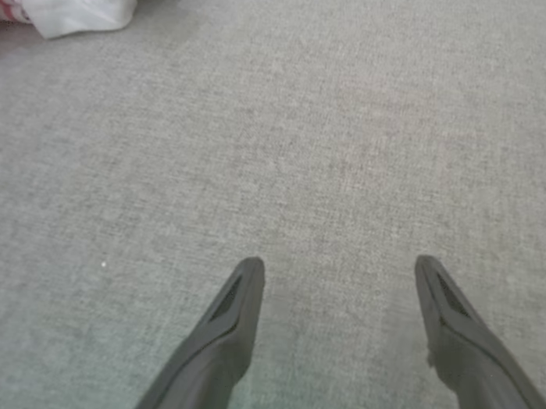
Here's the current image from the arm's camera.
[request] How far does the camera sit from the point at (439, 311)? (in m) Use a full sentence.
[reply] The distance from the camera to the point at (439, 311) comes out to 0.076 m.
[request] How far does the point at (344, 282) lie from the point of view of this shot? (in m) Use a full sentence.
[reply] In camera coordinates, the point at (344, 282) has a depth of 0.109 m.
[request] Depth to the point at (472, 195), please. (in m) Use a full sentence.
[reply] The point at (472, 195) lies at roughly 0.123 m from the camera.
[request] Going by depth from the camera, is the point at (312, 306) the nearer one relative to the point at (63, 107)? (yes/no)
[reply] Yes
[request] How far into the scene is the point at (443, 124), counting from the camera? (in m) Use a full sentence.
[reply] The depth at the point at (443, 124) is 0.144 m.
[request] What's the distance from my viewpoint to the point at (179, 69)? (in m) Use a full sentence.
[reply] In this image, the depth of the point at (179, 69) is roughly 0.172 m.
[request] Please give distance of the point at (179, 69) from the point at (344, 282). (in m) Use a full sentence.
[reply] The Euclidean distance from the point at (179, 69) to the point at (344, 282) measures 0.117 m.
